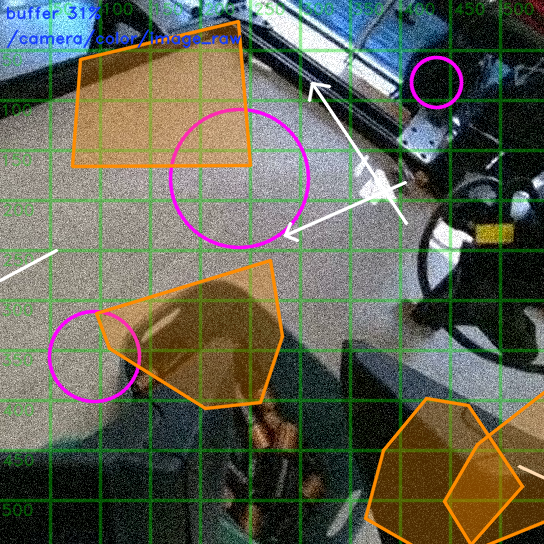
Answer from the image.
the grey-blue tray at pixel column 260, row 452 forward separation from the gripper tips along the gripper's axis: 15 centimeters
